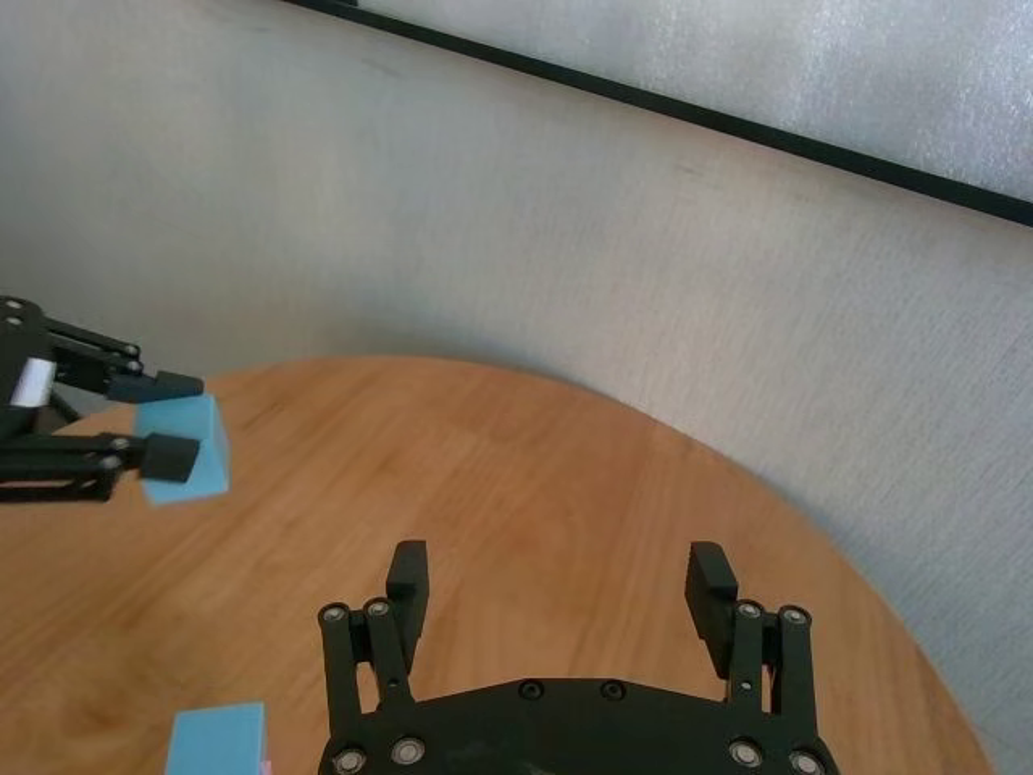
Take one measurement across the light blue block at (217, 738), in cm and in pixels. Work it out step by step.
True span ≈ 3.2 cm
Edge pixels: (171, 738), (265, 738)
Apparent span = 265 - 171 = 94 px
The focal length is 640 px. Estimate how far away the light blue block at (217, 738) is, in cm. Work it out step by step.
Distance = focal length × true span / apparent span = 640 × 3.2 / 94 = 21.8 cm
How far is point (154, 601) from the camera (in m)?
0.329
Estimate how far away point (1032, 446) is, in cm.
40.0
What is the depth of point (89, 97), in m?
0.891
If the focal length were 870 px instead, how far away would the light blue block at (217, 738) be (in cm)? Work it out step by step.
Distance = focal length × true span / apparent span = 870 × 3.2 / 94 = 29.6 cm
